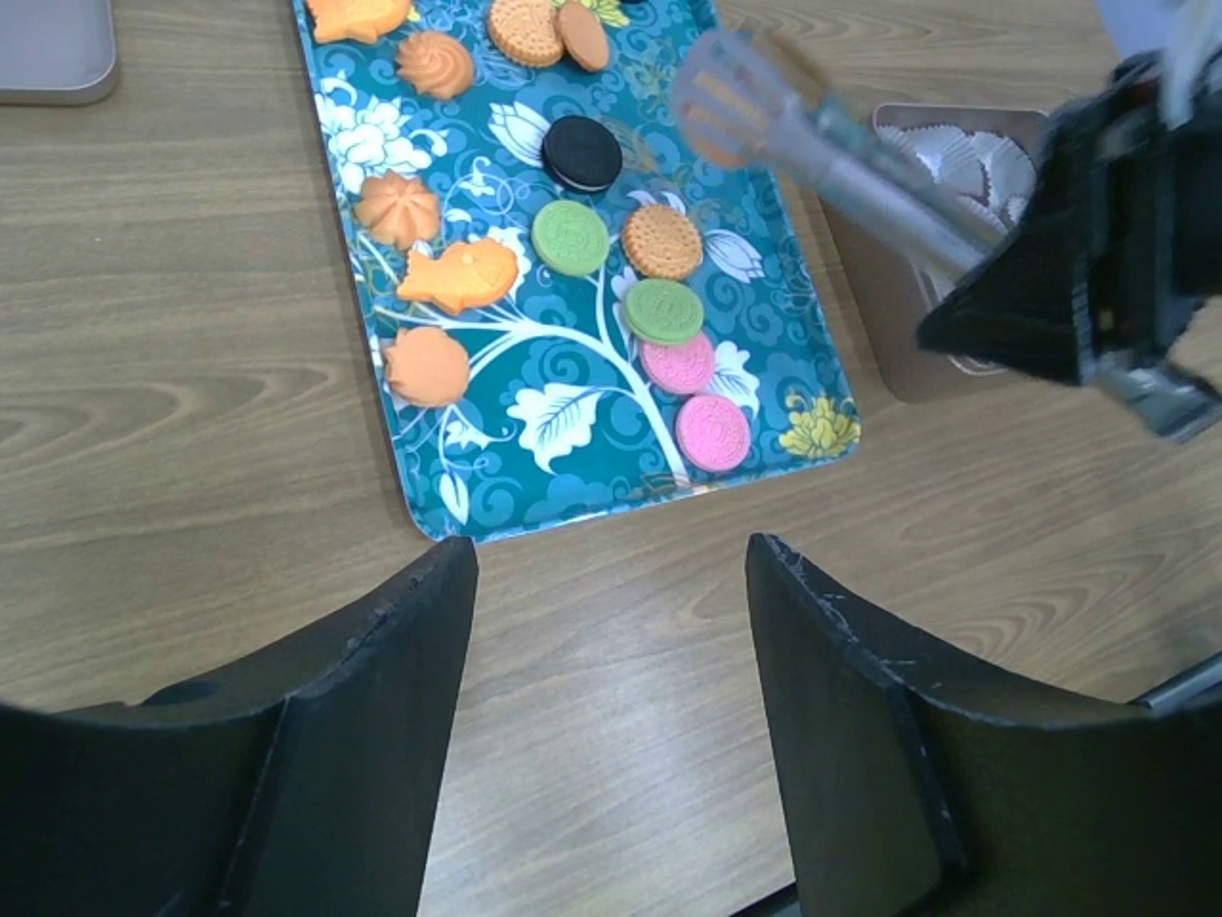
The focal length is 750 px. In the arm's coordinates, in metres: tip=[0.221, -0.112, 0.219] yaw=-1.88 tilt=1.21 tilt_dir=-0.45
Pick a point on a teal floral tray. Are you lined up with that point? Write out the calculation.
Teal floral tray: at (501, 444)
Where the gripper would land if lowered vertically: (452, 637)
Offset right in the picture ≈ 0.018 m
Offset up in the picture ≈ 0.093 m
Picture right, in the arm's axes = (cos(yaw), sin(yaw)) = (cos(-1.88), sin(-1.88)) = (-0.304, -0.953)
Picture up, in the arm's axes = (-sin(yaw), cos(yaw)) = (0.953, -0.304)
Move = offset right * picture right + offset up * picture up = 0.018 * (-0.304, -0.953) + 0.093 * (0.953, -0.304) = (0.083, -0.045) m
Goal = tip + move = (0.221, -0.112) + (0.083, -0.045) = (0.304, -0.157) m
Distance to move = sqrt(0.083^2 + (-0.045)^2) = 0.094 m
Lined up (within 0.02 m)? 0.094 >= 0.02, so no
